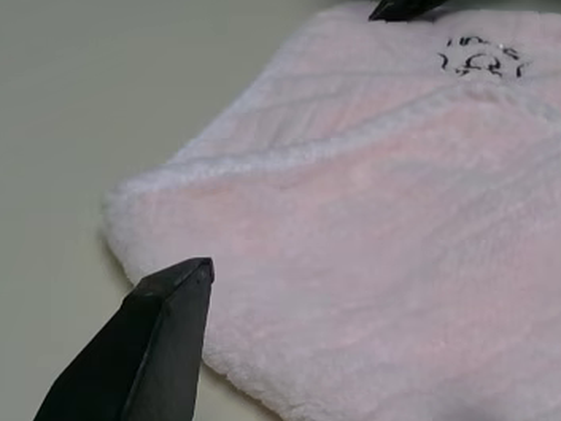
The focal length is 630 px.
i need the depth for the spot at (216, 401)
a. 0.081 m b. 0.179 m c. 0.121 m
b
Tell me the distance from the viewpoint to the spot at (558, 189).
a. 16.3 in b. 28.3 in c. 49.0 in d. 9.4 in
d
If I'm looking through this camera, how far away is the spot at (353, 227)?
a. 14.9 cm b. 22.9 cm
b
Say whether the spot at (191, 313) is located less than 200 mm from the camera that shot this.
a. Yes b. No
a
